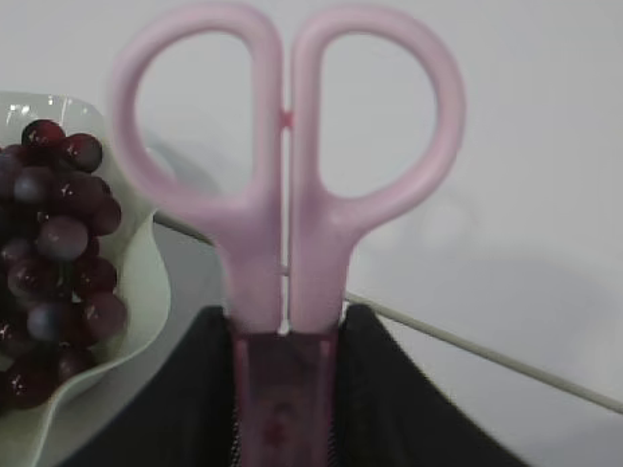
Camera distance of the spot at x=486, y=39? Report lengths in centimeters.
around 38.7cm
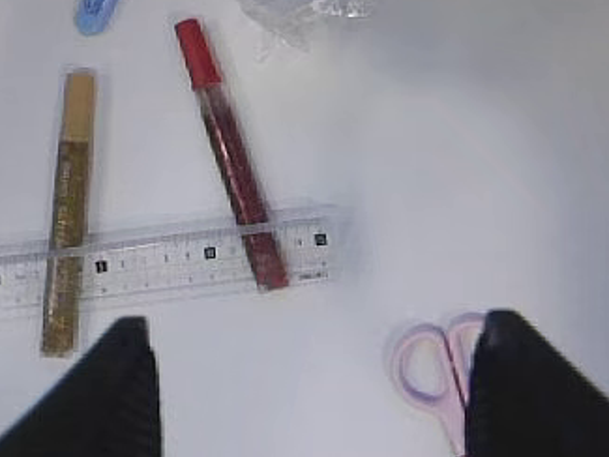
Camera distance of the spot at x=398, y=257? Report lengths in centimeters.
around 41.0cm
